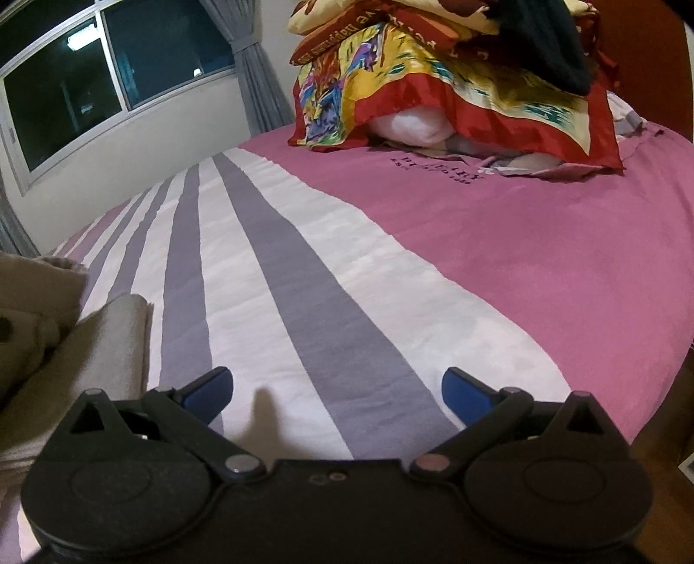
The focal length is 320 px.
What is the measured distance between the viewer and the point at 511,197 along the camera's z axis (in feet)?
0.96

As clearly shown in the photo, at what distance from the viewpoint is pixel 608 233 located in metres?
0.20

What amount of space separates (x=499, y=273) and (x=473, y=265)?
21 mm

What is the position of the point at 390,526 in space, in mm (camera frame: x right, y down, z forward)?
(8, 36, 41)

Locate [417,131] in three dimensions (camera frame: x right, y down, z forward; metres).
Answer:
(0.114, -0.247, 0.429)

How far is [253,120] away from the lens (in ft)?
5.73

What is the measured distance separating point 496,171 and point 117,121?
2.11 m

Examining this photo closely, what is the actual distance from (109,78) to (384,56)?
2.00m

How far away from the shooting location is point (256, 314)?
0.23 m

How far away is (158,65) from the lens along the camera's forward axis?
1384 mm

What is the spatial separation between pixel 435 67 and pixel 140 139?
1.90m

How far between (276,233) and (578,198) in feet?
1.06

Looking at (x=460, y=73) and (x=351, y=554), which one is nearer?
(x=351, y=554)

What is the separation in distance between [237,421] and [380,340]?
0.09m

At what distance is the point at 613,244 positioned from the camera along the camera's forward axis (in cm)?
18.9

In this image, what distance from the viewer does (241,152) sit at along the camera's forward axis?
3.104 ft

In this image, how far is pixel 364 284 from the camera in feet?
0.74

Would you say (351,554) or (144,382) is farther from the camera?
(144,382)

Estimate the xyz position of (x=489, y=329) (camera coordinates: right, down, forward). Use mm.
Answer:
(82, 18, 166)

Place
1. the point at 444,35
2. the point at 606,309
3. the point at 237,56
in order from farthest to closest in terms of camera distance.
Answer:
the point at 237,56 → the point at 444,35 → the point at 606,309

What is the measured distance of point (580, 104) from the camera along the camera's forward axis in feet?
1.03

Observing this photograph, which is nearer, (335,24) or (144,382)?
(144,382)

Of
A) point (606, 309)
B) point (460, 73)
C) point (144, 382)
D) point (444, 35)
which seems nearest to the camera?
point (606, 309)
